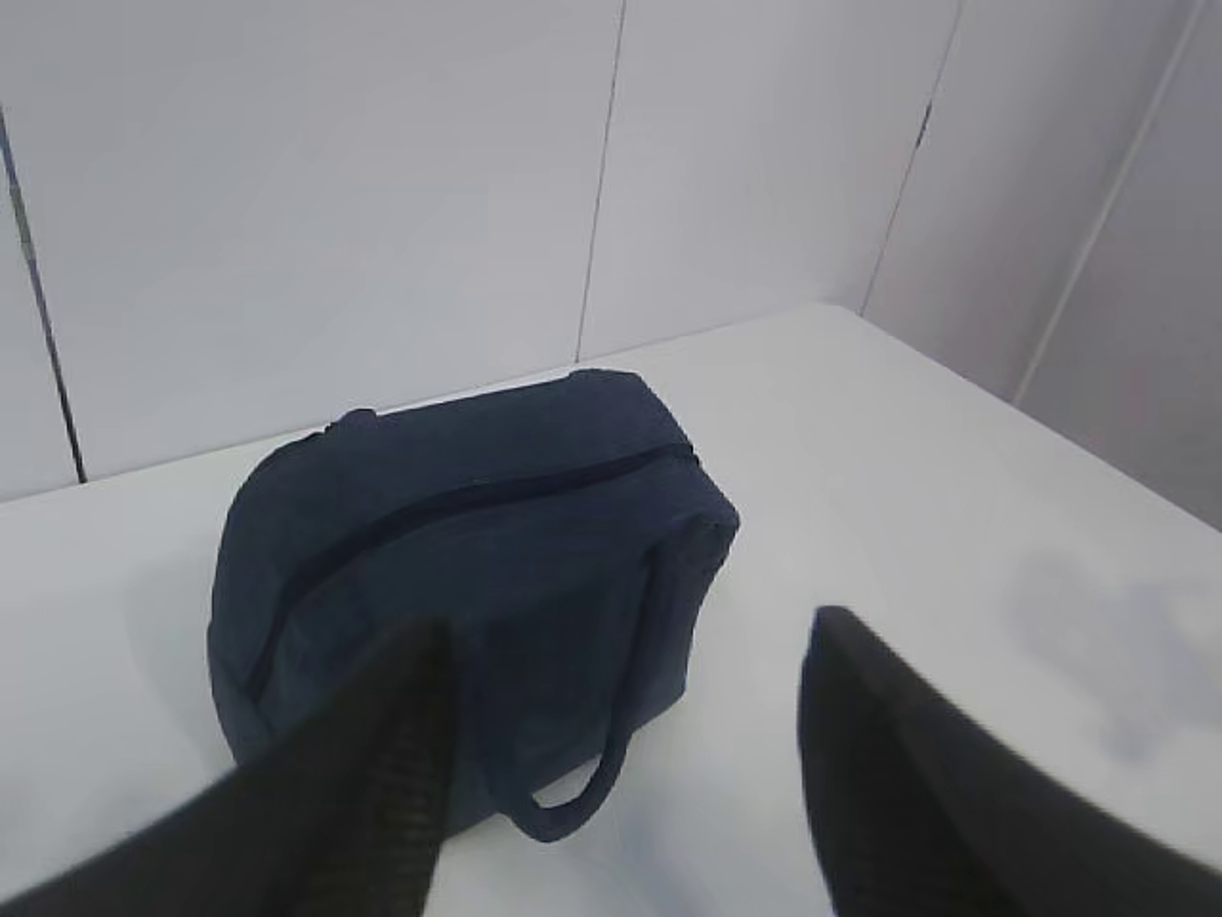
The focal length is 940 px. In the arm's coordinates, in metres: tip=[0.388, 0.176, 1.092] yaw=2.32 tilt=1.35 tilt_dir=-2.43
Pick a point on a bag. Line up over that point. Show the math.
Bag: pixel (548, 516)
Where the gripper would land: below the image
Offset right in the image ≈ -0.006 m
Offset up in the image ≈ 0.178 m
Image right, in the arm's axes = (cos(yaw), sin(yaw)) = (cos(2.32), sin(2.32)) = (-0.681, 0.732)
Image up, in the arm's axes = (-sin(yaw), cos(yaw)) = (-0.732, -0.681)
Move = offset right × image right + offset up × image up = -0.006 × (-0.681, 0.732) + 0.178 × (-0.732, -0.681) = (-0.126, -0.126) m
New position = tip + move = (0.388, 0.176) + (-0.126, -0.126) = (0.262, 0.050) m
Length of the move = √((-0.126)² + (-0.126)²) = 0.178 m
Lined up to begin with (within 0.02 m)? 0.178 ≥ 0.02, so no
